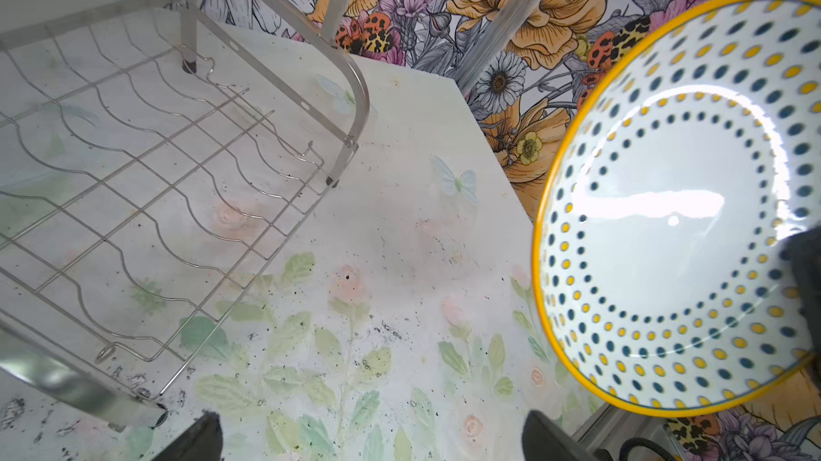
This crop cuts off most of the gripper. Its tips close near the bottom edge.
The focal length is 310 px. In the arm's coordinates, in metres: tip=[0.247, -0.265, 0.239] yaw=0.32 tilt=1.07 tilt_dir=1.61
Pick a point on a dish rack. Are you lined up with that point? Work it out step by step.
Dish rack: pixel (34, 367)
Going straight down, the gripper lands at: (256, 448)
Gap right in the image ≈ -0.111 m
Gap up in the image ≈ 0.024 m
Image right, in the arm's axes = (cos(yaw), sin(yaw)) = (cos(0.32), sin(0.32)) = (0.949, 0.315)
Image up, in the arm's axes = (-sin(yaw), cos(yaw)) = (-0.315, 0.949)
Move = gap right × image right + gap up × image up = -0.111 × (0.949, 0.315) + 0.024 × (-0.315, 0.949) = (-0.113, -0.012) m
Target = tip + move = (0.247, -0.265) + (-0.113, -0.012) = (0.134, -0.277) m
Length of the move = √((-0.113)² + (-0.012)²) = 0.114 m
Lined up (within 0.02 m)? 0.114 ≥ 0.02, so no
